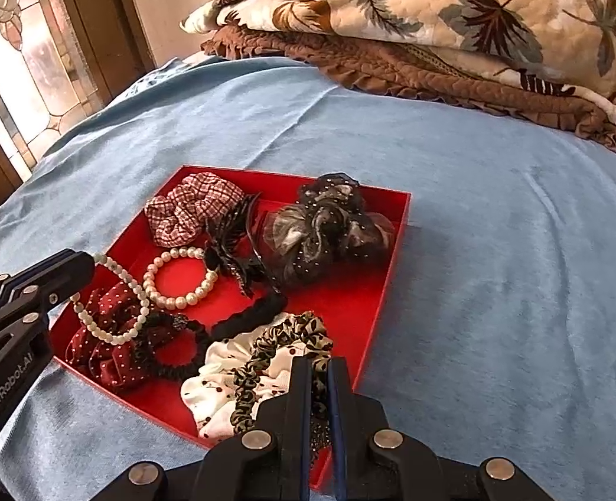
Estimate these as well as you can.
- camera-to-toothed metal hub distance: no toothed metal hub in view
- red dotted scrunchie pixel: column 116, row 365
